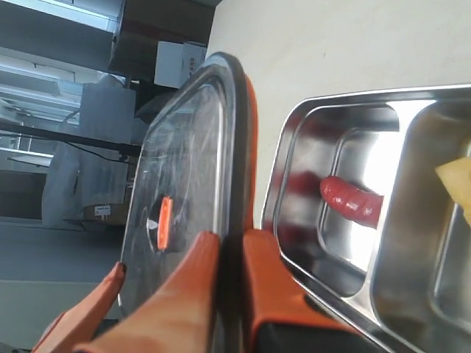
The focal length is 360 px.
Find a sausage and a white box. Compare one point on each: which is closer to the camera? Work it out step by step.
Sausage: pixel (358, 205), depth ≈ 29.0 cm
White box: pixel (179, 60), depth ≈ 153.6 cm
Comparison: 29.0 < 153.6
Closer to the camera: sausage
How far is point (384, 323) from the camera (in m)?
0.223
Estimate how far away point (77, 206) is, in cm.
184.1
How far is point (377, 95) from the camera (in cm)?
25.0
